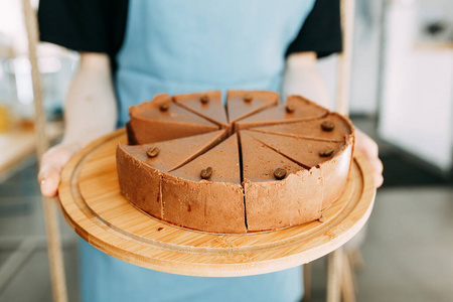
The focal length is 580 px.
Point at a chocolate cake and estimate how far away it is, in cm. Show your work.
Pixel: (234, 161)
Opposite edges: (117, 161), (350, 159)
Size in pixels = sqrt((350 - 117)^2 + (161 - 159)^2) = 233 px
Physical size ≈ 24.1 cm
Depth = focal length * physical size / size in pixels = 580 * 24.1 / 233 = 60.0 cm
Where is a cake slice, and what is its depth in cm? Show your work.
Pixel: (157, 163)
Opposite edges: (121, 190), (224, 130)
Size in pixels = sqrt((224 - 121)^2 + (190 - 130)^2) = 119 px
Physical size ≈ 12.4 cm
Depth = focal length * physical size / size in pixels = 580 * 12.4 / 119 = 60.4 cm
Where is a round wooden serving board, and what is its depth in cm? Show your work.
Pixel: (198, 247)
Opposite edges: (62, 210), (349, 238)
Size in pixels = sqrt((349 - 62)^2 + (238 - 210)^2) = 288 px
Physical size ≈ 27.0 cm
Depth = focal length * physical size / size in pixels = 580 * 27.0 / 288 = 54.4 cm
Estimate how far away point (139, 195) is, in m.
0.588
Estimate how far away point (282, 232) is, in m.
0.554
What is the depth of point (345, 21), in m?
0.828
